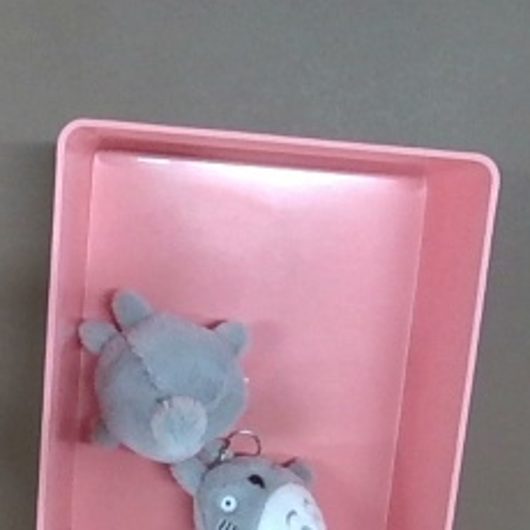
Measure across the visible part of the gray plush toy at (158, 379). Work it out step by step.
Physical span: about 9.5 cm
Opposite edges: (98, 362), (246, 406)
Apparent span = sqrt((246 - 98)^2 + (406 - 362)^2) = 154 px
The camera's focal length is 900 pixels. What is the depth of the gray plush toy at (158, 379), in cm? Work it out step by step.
Distance from the camera = focal length * physical span / apparent span = 900 * 9.5 / 154 = 55.5 cm
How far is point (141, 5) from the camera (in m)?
0.556
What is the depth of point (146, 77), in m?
0.564
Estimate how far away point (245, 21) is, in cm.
56.1
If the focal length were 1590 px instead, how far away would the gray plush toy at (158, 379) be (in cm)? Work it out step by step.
Distance from the camera = focal length * physical span / apparent span = 1590 * 9.5 / 154 = 98.1 cm
